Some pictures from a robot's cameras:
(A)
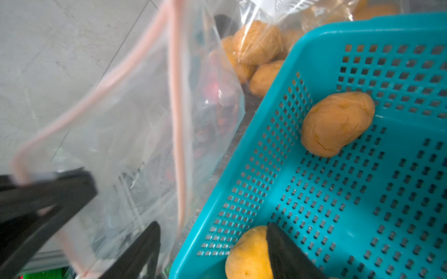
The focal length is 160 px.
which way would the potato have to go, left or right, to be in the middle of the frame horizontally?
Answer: Left.
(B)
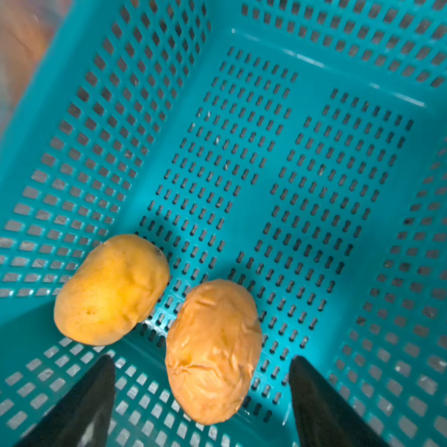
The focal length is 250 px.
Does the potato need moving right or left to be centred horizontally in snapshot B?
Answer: Right.
